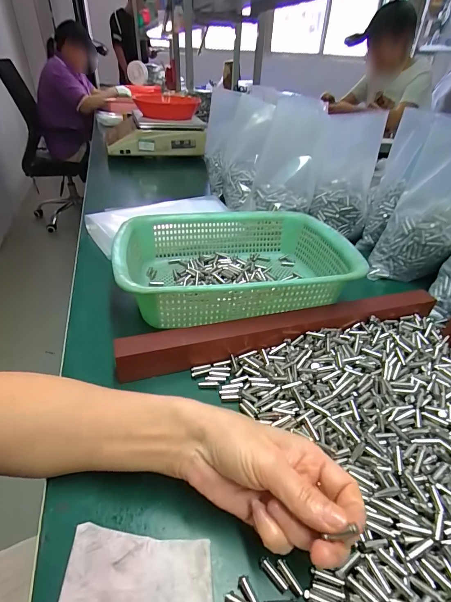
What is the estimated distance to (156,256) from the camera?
51.3cm

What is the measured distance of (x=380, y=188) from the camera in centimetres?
57.5

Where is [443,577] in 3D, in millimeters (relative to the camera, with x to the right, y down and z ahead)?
(137, 174, 204)

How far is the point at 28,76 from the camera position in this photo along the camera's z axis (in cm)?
194.1

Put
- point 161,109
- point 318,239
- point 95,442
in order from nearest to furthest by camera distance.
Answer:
point 95,442
point 318,239
point 161,109

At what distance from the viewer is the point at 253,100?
67.4cm

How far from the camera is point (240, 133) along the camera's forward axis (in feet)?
2.284

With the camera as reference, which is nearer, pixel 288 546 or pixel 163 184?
pixel 288 546

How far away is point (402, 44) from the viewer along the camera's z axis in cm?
127.4

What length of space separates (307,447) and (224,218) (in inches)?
14.77

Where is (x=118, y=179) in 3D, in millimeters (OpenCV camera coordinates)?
(-345, -391, 1046)

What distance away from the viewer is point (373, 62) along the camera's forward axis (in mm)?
1345

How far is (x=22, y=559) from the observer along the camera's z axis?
372 millimetres

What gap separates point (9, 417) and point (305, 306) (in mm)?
304

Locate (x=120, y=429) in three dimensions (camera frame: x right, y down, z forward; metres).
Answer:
(-0.075, 0.091, 0.230)

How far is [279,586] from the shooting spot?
0.200 m

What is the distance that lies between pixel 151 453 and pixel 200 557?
7.2 centimetres

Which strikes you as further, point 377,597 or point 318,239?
point 318,239

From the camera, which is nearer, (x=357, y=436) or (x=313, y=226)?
(x=357, y=436)

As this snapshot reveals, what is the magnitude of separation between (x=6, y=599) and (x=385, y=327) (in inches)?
19.66

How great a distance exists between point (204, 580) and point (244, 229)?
43.6 centimetres

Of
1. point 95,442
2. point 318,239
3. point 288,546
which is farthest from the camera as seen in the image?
point 318,239

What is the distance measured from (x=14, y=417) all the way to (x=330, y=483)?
0.736ft
